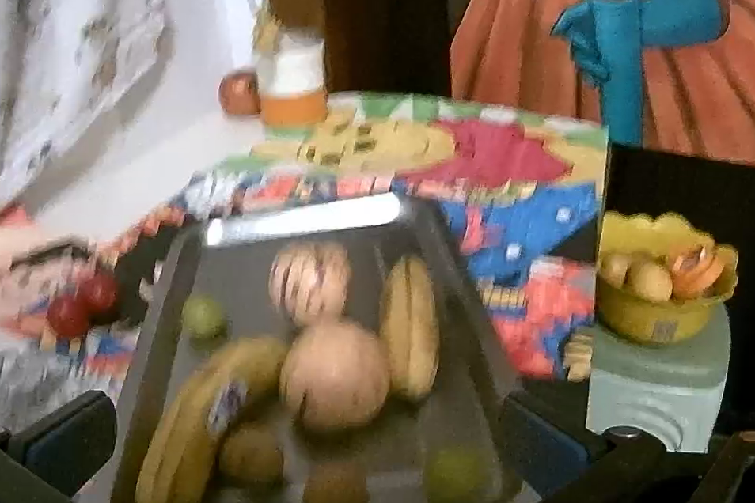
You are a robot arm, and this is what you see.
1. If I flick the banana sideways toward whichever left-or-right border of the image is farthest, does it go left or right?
right
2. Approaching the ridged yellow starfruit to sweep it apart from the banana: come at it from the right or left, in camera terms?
left
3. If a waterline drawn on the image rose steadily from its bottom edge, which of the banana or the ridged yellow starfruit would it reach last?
the ridged yellow starfruit
